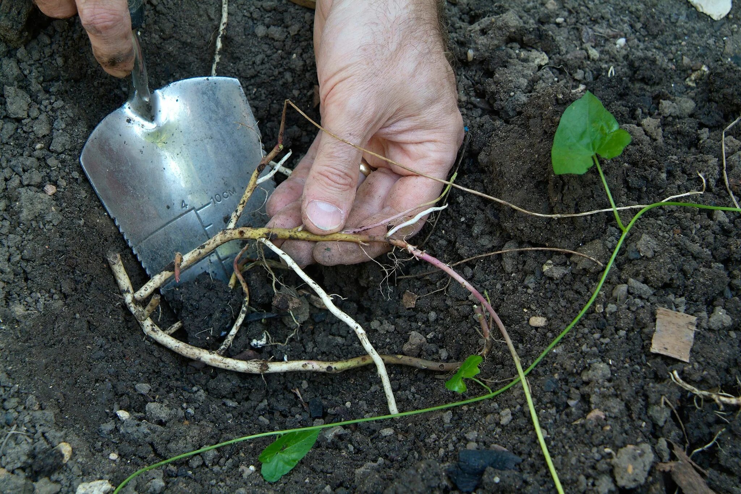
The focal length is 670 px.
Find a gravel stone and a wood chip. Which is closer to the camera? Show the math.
Gravel stone: pixel (632, 465), depth ≈ 33.8 cm
Wood chip: pixel (673, 334), depth ≈ 37.3 cm
Depths: 33.8 < 37.3
Answer: gravel stone
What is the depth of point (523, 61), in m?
0.505
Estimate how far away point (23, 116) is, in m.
0.469
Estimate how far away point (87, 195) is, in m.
0.481
